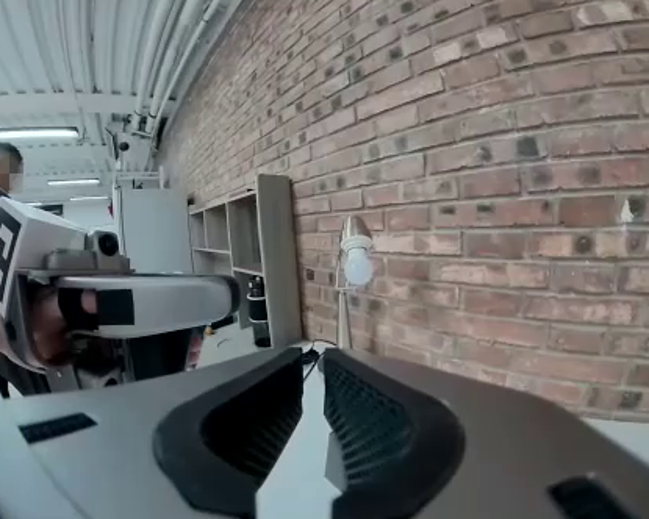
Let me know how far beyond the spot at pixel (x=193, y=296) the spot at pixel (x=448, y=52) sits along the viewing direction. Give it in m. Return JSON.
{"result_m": 0.262}
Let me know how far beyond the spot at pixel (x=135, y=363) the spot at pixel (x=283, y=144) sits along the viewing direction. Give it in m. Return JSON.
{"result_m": 0.665}
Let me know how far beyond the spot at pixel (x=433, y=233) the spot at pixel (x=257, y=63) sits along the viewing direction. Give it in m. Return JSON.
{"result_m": 0.366}
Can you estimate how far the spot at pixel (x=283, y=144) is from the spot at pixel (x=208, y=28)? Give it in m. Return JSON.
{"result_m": 1.329}
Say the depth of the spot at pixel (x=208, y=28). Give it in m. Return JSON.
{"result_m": 1.083}
